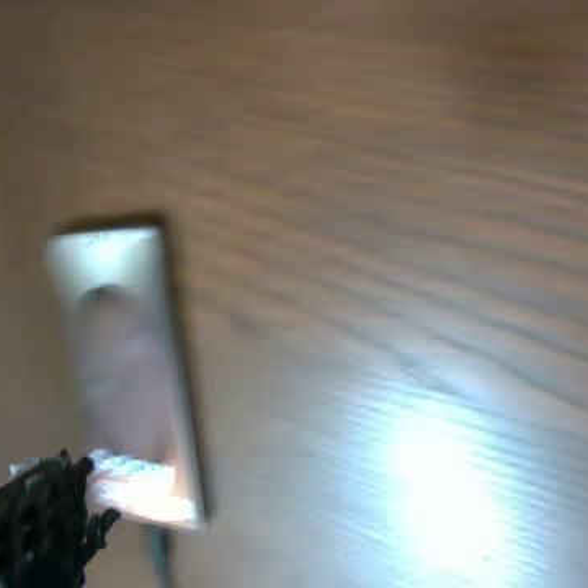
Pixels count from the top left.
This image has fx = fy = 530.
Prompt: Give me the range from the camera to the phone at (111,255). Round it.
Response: Depth: 0.27 metres.

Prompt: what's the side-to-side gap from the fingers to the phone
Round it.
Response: Estimate: 0.11 metres left.

